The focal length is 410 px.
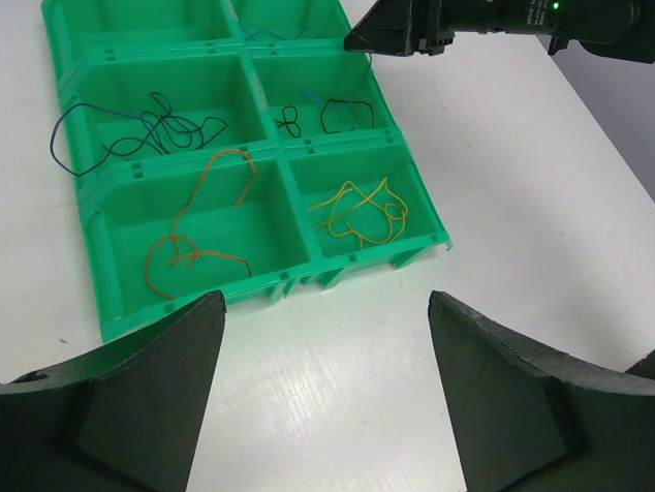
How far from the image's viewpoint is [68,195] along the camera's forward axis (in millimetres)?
380

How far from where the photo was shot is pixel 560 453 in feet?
0.212

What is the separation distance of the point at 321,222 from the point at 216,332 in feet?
1.007

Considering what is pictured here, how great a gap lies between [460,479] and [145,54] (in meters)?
0.495

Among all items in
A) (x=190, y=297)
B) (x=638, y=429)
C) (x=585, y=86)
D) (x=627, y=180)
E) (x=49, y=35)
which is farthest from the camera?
(x=585, y=86)

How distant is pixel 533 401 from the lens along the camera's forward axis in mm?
73

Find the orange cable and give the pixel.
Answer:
[174, 228]

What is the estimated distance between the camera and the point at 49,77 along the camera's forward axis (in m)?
0.422

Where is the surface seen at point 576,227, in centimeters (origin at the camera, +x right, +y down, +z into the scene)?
(34.7, -2.5, 55.7)

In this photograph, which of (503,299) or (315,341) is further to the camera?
(503,299)

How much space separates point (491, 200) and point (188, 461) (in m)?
0.504

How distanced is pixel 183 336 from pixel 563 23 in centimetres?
35.8

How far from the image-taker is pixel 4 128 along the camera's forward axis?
38.8 centimetres

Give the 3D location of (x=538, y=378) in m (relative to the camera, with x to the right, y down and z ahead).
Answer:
(0.038, 0.024, 0.072)

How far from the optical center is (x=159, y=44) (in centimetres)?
37.9

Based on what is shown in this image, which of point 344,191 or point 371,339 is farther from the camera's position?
point 344,191

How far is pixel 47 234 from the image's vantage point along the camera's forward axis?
1.187ft

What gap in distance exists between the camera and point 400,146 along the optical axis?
41.4 centimetres
